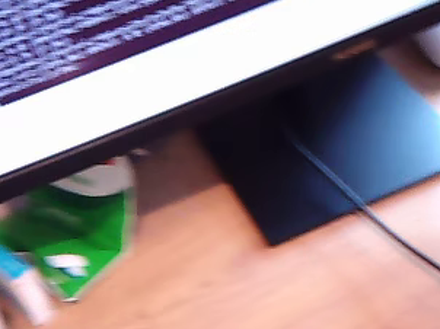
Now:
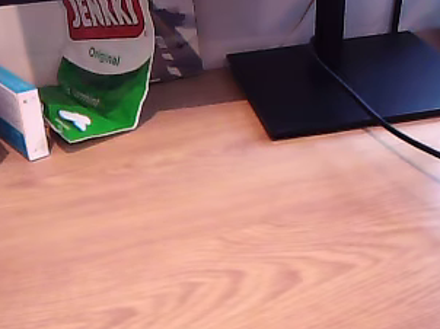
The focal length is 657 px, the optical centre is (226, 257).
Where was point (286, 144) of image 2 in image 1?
[286, 252]
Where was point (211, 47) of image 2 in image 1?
hidden
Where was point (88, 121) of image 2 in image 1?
[82, 262]
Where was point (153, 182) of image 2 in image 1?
out of view
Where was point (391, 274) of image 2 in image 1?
out of view
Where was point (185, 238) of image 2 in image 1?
out of view
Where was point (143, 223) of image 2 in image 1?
out of view
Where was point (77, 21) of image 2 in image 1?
hidden
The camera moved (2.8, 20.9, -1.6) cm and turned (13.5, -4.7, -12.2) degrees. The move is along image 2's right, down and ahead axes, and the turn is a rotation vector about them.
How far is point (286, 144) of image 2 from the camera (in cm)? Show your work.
Same point in image 1: (286, 252)
Lens distortion: small
Corrected for the turn = (286, 252) rotated by (-13.5, 4.7, 12.2) degrees = (326, 429)
Shift in y = 429 − 144 = 285 px
Pixels from centre = 429 − 257 = 172 px
Depth = (focal length × move down − pixels from centre × move ahead) / shift = (657 × 20.9 − 172 × (-1.6)) / 285 = (13731.3 − (-275.2)) / 285 = 14006.5 / 285 = 49.1 cm
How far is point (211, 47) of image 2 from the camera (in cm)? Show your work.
Same point in image 1: hidden, so can't triangulate
Depth by eye ≈ 62.4 cm
